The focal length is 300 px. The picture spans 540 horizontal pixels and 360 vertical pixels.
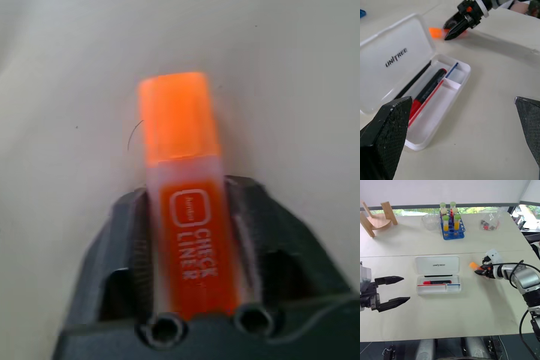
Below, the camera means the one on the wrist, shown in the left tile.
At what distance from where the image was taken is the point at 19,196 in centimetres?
10.3

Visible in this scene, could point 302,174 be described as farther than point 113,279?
Yes

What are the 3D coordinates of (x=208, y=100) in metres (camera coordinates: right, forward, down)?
(0.009, 0.099, -0.026)

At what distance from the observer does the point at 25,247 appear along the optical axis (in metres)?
0.097

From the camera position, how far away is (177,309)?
85 millimetres

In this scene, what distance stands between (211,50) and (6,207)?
99 millimetres

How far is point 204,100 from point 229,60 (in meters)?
0.031

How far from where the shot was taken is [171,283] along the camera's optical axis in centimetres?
8.7

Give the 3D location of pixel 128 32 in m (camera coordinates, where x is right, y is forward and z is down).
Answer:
(-0.022, 0.122, -0.062)

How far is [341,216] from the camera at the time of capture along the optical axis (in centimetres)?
10.6

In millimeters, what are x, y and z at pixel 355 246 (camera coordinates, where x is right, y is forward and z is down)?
(59, 104, 23)

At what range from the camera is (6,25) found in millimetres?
122

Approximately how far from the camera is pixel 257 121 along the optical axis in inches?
4.33

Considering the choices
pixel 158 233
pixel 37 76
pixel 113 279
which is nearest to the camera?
pixel 113 279

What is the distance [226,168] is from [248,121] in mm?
20

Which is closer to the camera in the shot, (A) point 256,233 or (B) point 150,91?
(A) point 256,233

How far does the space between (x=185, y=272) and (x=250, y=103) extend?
0.066m

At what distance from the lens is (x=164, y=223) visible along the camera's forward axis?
0.088 metres

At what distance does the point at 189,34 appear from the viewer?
0.401 feet

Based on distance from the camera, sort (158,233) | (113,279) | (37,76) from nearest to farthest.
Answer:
(113,279), (158,233), (37,76)

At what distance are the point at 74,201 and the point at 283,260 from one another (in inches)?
2.73

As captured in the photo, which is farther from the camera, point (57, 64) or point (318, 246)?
point (57, 64)
